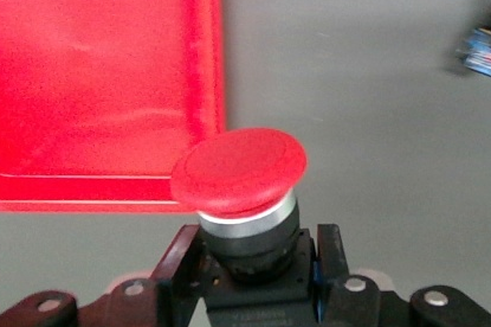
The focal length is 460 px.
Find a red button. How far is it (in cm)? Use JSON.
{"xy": [241, 171], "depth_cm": 13.2}
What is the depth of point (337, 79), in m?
0.445
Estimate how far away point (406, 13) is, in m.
0.421
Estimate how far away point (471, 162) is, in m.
0.484
